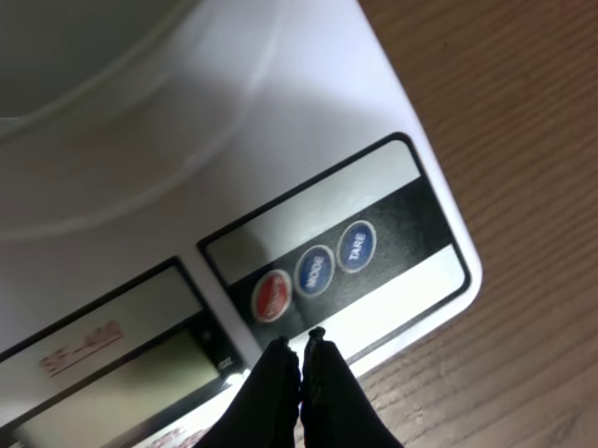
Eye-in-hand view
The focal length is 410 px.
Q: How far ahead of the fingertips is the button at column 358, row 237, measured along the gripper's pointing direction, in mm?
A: 36 mm
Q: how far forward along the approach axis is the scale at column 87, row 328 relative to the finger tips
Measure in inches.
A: 0.6 in
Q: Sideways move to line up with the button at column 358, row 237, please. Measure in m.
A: right 0.017 m
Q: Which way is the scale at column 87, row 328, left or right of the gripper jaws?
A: left
